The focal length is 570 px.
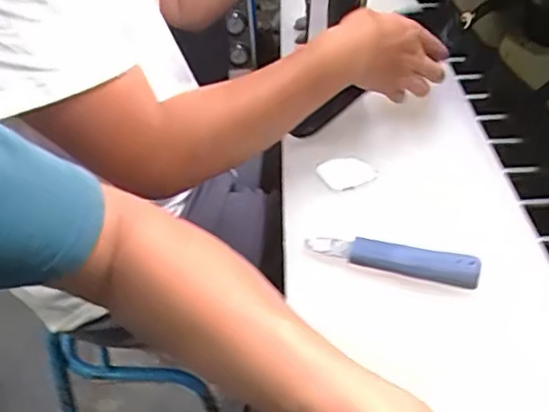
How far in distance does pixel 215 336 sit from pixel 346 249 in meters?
0.208

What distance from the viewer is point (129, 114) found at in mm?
546

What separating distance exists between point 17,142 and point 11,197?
36 millimetres

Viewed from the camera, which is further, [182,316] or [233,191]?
[233,191]

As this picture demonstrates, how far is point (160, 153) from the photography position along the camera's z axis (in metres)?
0.542

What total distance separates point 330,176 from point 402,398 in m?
0.347

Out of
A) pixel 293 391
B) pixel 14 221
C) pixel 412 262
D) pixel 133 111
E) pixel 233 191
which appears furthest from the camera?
pixel 233 191

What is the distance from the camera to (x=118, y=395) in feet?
4.240

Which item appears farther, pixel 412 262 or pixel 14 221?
pixel 412 262

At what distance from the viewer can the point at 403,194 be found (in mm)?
818

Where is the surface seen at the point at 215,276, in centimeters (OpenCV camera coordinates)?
(-3.7, 4.5, 36.5)

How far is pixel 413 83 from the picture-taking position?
0.648m

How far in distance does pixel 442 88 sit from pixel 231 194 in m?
0.320

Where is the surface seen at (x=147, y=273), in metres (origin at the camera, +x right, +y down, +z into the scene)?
(-0.080, 0.043, 0.367)

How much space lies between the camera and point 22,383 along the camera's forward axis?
1176 mm

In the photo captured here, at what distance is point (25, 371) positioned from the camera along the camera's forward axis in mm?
1189

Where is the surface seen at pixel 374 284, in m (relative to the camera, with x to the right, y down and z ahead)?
(0.093, 0.073, 0.526)

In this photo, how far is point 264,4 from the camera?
251.0 centimetres

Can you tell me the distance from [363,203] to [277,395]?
0.560 m

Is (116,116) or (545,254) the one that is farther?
(545,254)

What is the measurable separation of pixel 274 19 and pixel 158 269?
7.827 ft

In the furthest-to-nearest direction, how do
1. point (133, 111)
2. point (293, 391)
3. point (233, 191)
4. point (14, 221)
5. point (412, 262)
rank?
point (233, 191) > point (133, 111) > point (412, 262) > point (14, 221) > point (293, 391)

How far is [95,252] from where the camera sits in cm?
37.5
